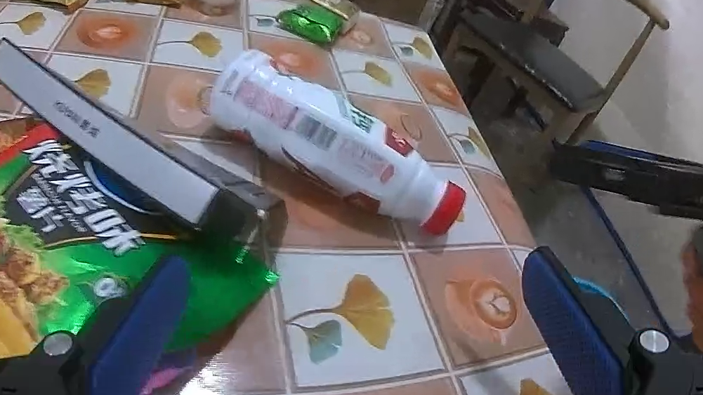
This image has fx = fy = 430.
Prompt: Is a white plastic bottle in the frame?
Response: Yes

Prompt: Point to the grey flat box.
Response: (x=109, y=141)

